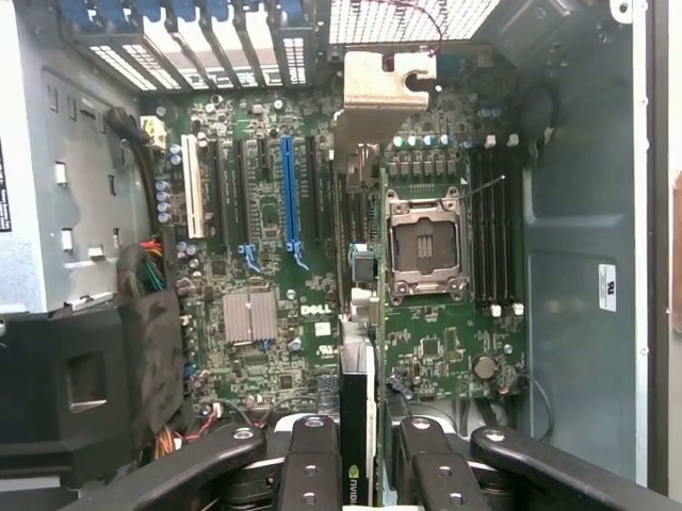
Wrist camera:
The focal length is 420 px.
What's the 3D distance the motherboard at <266, 318> to the processor socket at <424, 246>, in cm? Number only.
15.3
What margin of depth does the processor socket at <424, 246> have over the spot at <676, 299>, in cm? Number only.
13.3
How far is the spot at <271, 462> from where the picture was taken, in cm? Number only.
9.5
In three-dimensional space, how far apart are the spot at <570, 475> and the spot at <638, 339>, in cm? Number only.
19.5
Depth reading at the motherboard at <266, 318>, in cm? Number only.
36.8
Find the distance between the spot at <638, 339> and the camera. In cm, please. Number only.
23.5
